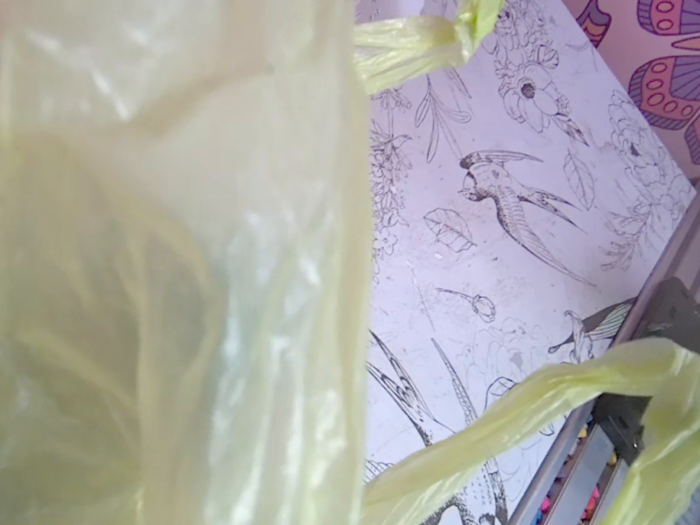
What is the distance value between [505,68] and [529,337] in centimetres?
25.9

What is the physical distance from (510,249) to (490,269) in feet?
0.112

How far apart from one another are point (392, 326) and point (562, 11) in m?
0.479

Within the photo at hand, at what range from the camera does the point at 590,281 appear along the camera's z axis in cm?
50.4

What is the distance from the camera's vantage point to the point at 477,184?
0.465 metres

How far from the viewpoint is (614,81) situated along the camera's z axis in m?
0.682

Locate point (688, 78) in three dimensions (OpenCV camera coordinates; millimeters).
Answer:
(356, -181, 689)

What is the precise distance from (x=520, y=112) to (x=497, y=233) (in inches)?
5.58

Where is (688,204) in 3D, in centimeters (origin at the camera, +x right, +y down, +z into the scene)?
(35.3, -5.1, 66.5)

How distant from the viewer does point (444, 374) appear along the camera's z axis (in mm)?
363

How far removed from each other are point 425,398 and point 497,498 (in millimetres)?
77

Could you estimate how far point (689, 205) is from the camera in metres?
0.665

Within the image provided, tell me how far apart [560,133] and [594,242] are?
10.8 cm

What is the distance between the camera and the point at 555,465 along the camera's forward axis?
392 mm

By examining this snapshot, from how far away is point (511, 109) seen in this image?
0.536m

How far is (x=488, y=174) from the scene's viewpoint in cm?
47.8

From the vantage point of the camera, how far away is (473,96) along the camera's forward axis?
0.509m

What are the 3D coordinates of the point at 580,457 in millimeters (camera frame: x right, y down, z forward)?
(162, 136, 409)
